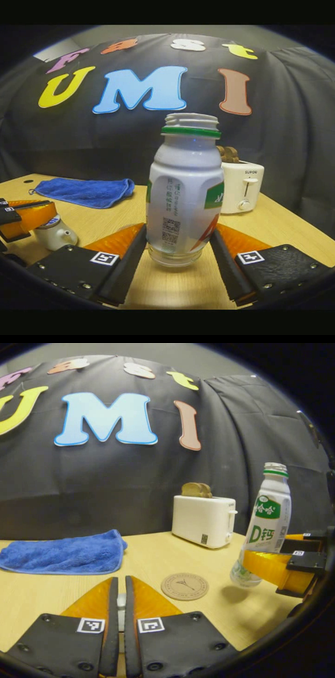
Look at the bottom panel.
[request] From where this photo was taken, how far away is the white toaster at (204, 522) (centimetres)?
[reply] about 48.3 cm
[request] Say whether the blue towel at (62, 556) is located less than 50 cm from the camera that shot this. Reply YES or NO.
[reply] YES
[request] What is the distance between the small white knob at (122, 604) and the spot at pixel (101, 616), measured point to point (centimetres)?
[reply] about 2.2 cm
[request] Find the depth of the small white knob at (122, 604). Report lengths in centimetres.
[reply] about 8.5 cm
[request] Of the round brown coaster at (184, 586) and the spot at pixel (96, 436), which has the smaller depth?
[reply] the round brown coaster at (184, 586)
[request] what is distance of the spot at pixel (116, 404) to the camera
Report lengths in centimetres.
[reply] about 47.6 cm
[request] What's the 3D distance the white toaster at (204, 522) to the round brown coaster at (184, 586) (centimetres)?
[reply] about 26.1 cm
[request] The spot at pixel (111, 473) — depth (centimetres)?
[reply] about 50.1 cm
